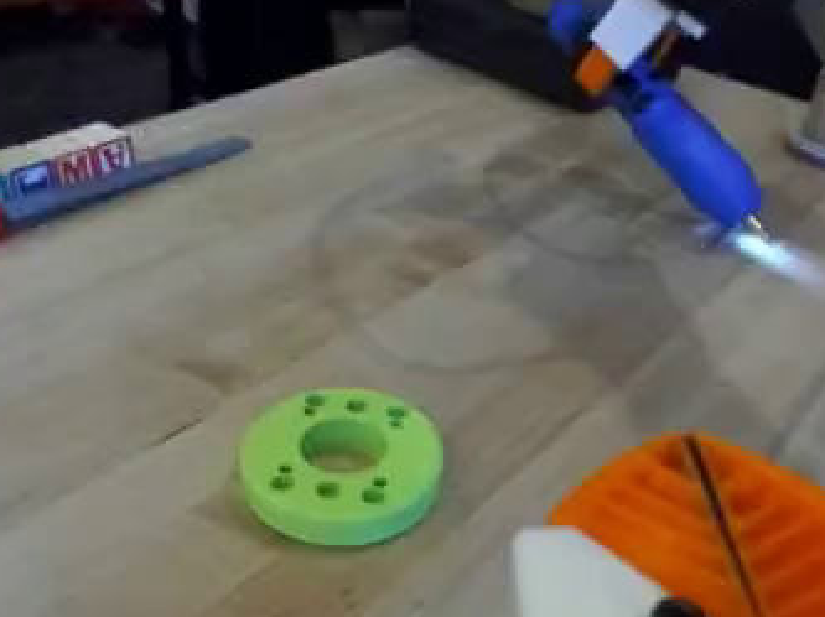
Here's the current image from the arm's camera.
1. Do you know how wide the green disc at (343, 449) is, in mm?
85
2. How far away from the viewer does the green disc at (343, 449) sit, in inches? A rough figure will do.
16
